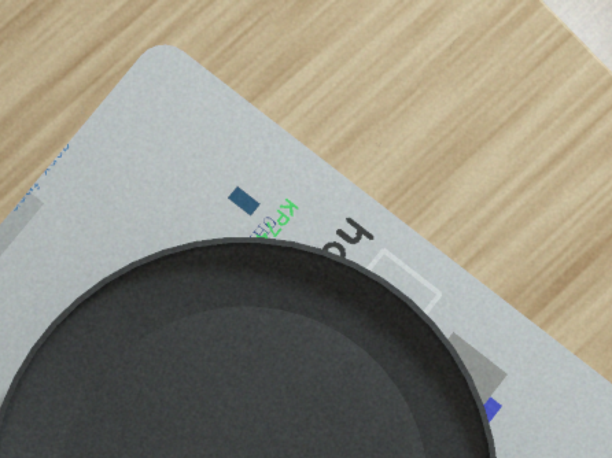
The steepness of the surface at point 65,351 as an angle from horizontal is 24 deg.
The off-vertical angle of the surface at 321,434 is 90 deg.
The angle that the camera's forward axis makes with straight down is 11 deg.
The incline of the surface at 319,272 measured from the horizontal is 27 deg.
